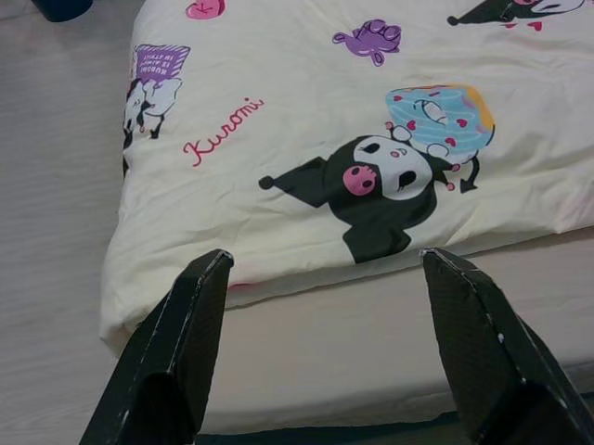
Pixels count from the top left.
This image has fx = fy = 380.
Q1. i need the depth for the spot at (264, 168)
(Unit: centimeters) Roughly is fine.
A1. 47 centimeters.

Q2. Along the viewing direction, how far away is the spot at (327, 93)? (Unit: centimeters) Roughly is fine.
A2. 52 centimeters.

Q3. Camera distance of the spot at (223, 139)? (Unit: centimeters) Roughly is fine.
A3. 50 centimeters.

Q4. Tell me the distance between the camera and the spot at (420, 145). (Unit: centimeters) Roughly is fine.
A4. 46 centimeters.

Q5. Let me check the distance from the spot at (327, 93) to the spot at (253, 399). (Unit: centimeters) Roughly is fine.
A5. 39 centimeters.

Q6. Now find how far the spot at (522, 156) is from the spot at (264, 168). (Unit: centimeters) Roughly is fine.
A6. 30 centimeters.

Q7. Estimate the distance between the camera and the spot at (253, 399). (Unit: centimeters) Roughly is fine.
A7. 40 centimeters.

